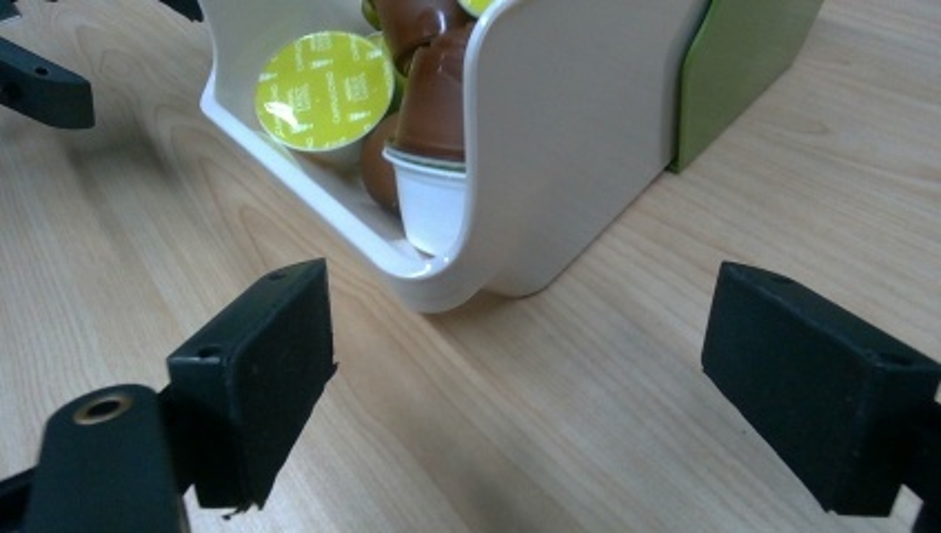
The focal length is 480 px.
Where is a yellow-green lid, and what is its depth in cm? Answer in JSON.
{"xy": [325, 81], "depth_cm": 18.2}
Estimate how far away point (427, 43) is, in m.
0.150
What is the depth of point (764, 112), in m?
0.234
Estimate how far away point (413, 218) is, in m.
0.141
